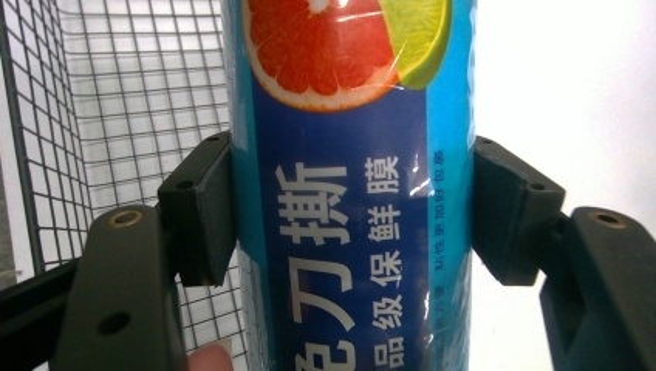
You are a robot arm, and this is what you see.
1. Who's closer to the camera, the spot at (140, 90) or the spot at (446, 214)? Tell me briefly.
Should be the spot at (446, 214).
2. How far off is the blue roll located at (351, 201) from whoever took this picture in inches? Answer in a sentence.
It's roughly 2.8 in from the lens.
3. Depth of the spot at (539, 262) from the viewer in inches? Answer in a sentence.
The camera is 3.3 in from the spot at (539, 262).
